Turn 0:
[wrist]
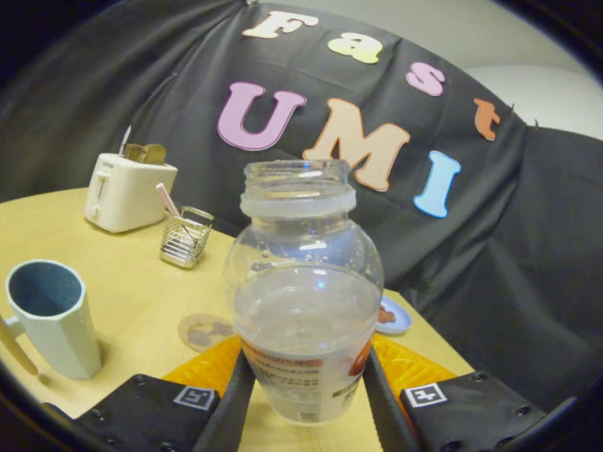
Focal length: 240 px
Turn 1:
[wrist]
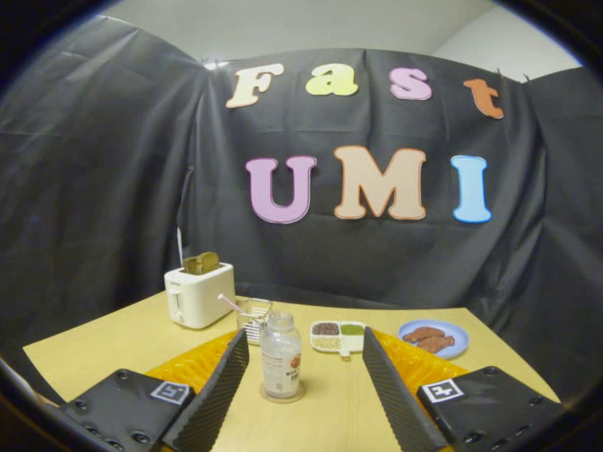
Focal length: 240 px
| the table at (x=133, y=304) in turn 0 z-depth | 22.3 cm. |
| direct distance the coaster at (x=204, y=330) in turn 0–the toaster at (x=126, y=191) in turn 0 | 33.2 cm. |
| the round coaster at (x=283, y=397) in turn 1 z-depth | 28.9 cm. |
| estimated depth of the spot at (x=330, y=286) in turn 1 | 88.2 cm. |
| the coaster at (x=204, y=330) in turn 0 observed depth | 23.2 cm. |
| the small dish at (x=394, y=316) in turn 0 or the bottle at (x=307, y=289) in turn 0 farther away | The small dish. |
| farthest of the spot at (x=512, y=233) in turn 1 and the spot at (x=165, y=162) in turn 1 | The spot at (x=165, y=162) in turn 1. |
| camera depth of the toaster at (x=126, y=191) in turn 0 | 35.9 cm. |
